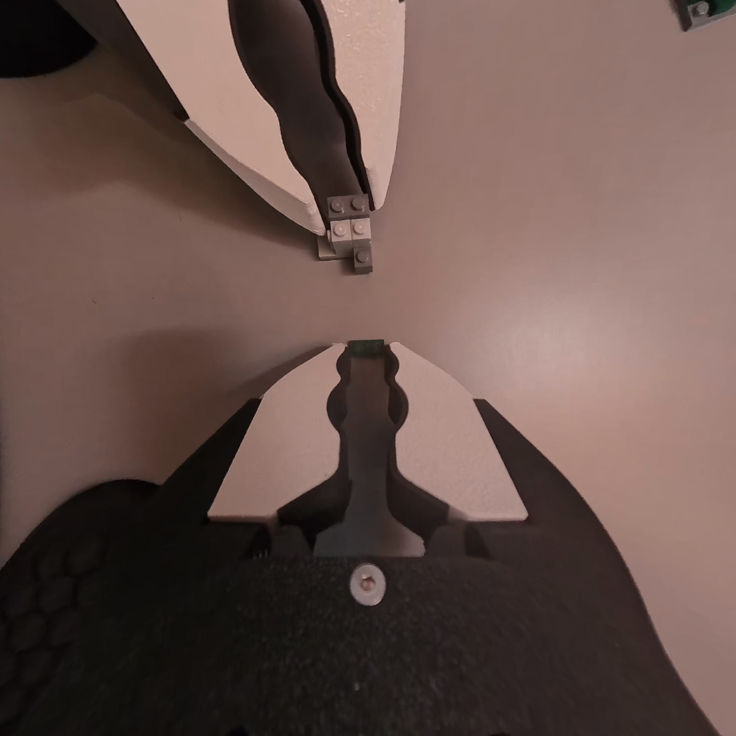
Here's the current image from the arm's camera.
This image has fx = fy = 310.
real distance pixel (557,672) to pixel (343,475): 2 in
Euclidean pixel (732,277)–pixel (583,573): 7 in
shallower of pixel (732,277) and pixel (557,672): Pixel (557,672)
